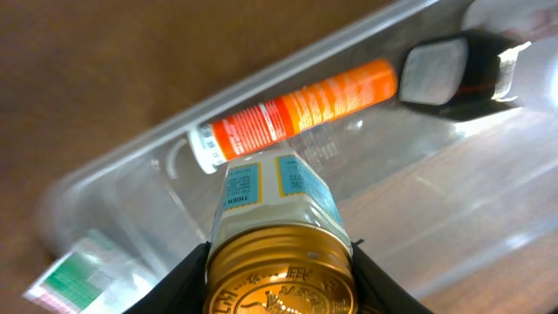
| width of the orange tube at (x=274, y=120) | 25 mm |
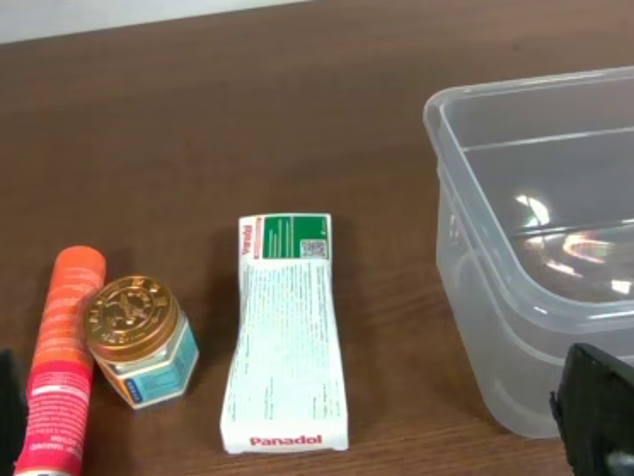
| width of the container at (x=142, y=342) | 40 mm |
